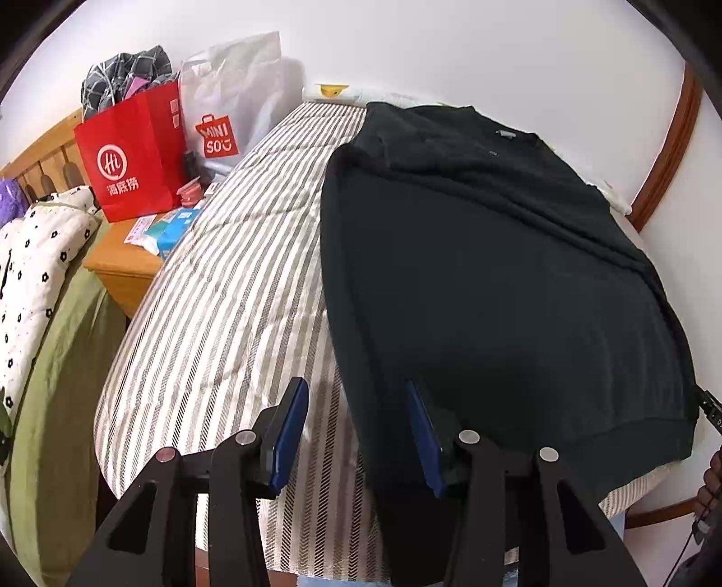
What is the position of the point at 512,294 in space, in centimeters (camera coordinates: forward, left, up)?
(18.3, -11.6, 1.4)

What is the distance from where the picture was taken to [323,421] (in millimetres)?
127

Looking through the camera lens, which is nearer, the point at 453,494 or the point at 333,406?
the point at 453,494

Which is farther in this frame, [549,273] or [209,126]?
[209,126]

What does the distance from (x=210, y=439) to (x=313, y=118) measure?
0.457 meters

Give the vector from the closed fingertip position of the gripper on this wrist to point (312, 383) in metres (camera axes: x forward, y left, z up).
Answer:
(0.006, 0.022, -0.001)

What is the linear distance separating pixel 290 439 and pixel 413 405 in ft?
0.159

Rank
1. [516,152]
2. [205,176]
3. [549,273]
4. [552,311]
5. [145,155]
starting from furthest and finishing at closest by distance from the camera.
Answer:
1. [205,176]
2. [516,152]
3. [145,155]
4. [549,273]
5. [552,311]

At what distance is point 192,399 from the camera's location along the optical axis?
0.121m

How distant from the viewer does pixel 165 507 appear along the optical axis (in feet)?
0.144

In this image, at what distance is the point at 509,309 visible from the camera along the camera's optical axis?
0.572ft

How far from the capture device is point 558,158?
420mm

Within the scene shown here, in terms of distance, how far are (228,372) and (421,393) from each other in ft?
0.320

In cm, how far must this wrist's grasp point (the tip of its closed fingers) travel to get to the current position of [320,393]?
1.9

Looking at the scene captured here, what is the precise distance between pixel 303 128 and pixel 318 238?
0.261m

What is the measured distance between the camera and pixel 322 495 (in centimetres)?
10.6

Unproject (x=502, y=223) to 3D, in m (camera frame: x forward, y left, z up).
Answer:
(0.239, -0.145, 0.089)

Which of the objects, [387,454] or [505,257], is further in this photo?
[505,257]

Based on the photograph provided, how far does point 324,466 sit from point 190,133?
24.08 inches

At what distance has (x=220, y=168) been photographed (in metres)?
0.468

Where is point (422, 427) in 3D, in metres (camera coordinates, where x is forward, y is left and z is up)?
(0.090, -0.023, -0.040)

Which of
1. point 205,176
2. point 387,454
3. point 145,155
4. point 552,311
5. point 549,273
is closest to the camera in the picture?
point 387,454

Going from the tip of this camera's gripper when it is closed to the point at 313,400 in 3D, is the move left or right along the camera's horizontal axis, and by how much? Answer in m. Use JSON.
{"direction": "left", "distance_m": 0.021}

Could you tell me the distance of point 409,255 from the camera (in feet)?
0.622

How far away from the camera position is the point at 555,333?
6.61 inches

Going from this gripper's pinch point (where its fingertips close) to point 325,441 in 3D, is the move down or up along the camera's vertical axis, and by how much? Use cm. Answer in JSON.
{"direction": "down", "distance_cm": 2.6}
